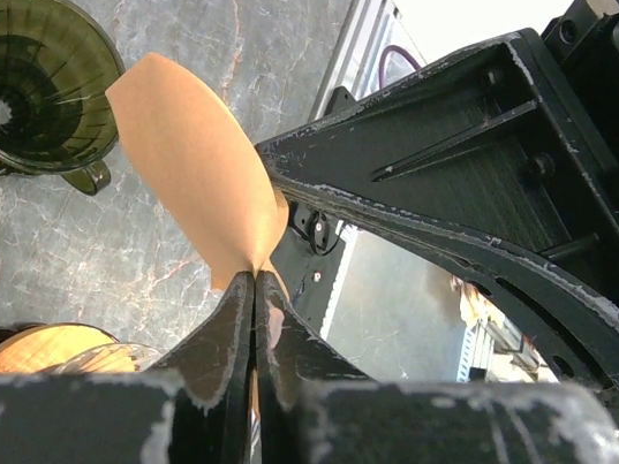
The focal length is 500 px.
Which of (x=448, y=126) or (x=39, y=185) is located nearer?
(x=448, y=126)

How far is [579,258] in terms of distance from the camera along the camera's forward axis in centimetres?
13.5

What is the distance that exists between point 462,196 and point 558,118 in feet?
0.102

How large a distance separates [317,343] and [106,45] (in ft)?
0.896

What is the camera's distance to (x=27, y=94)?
31.4cm

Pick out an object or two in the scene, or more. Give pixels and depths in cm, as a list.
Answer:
- tan paper coffee filter (195, 158): 14.5 cm

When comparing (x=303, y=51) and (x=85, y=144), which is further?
(x=303, y=51)

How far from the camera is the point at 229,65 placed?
18.97 inches

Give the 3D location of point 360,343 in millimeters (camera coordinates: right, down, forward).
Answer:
(60, 136, 620)

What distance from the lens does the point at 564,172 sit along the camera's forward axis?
0.453 feet

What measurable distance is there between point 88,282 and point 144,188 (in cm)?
9.0

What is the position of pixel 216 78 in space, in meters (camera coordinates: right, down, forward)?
(-0.090, -0.147, 0.468)

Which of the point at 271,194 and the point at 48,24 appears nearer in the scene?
the point at 271,194

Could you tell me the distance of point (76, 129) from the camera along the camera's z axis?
307 millimetres

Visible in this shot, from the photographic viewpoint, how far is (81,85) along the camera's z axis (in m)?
0.307

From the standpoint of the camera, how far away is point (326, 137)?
15.3 centimetres

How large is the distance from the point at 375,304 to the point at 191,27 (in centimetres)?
39.8

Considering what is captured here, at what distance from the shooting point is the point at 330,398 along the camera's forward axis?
3.3 cm
